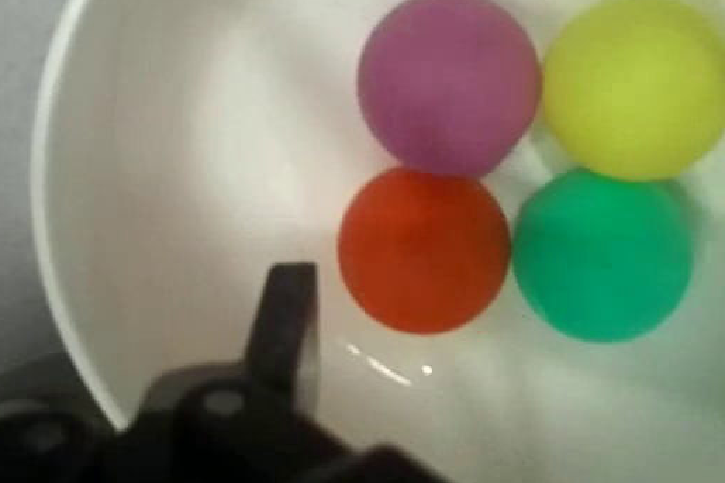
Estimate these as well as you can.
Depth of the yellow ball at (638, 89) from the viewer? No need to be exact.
roughly 209 mm

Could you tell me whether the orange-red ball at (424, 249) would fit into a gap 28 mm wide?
no

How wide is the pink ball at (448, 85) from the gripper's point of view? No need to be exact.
roughly 39 mm

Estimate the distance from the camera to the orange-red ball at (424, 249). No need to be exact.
roughly 231 mm

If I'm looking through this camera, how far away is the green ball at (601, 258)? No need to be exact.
roughly 223 mm

